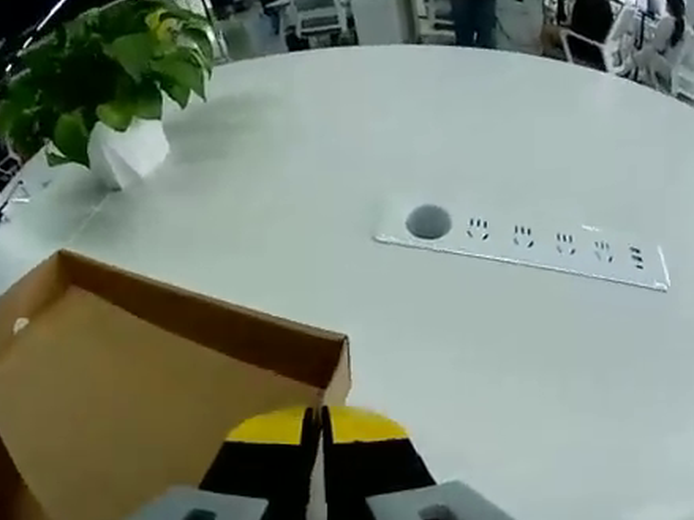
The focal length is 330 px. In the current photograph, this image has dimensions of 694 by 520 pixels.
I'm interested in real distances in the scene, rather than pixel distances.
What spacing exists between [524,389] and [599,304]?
10.2 cm

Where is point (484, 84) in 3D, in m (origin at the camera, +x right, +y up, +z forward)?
(0.236, 0.291, 0.469)

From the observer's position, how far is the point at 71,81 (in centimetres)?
26.3

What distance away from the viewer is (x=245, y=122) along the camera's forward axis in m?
0.496

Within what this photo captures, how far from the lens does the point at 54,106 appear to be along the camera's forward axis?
0.869 ft

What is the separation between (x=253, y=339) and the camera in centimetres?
16.4

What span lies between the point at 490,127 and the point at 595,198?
0.165 metres

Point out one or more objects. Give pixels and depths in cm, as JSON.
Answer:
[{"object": "lid", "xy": [125, 378], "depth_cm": 16.8}]

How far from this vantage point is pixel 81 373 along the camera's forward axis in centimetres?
16.8

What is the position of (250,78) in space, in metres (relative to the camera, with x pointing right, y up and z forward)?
(-0.216, 0.426, 0.669)

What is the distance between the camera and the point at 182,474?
0.400 ft

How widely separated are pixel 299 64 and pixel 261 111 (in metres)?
0.256

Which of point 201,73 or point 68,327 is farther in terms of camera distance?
point 201,73

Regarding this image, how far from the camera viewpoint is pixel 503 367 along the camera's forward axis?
0.650ft

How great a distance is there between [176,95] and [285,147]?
19.5 centimetres

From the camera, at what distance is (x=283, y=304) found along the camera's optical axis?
0.259 metres

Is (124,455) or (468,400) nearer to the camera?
(124,455)
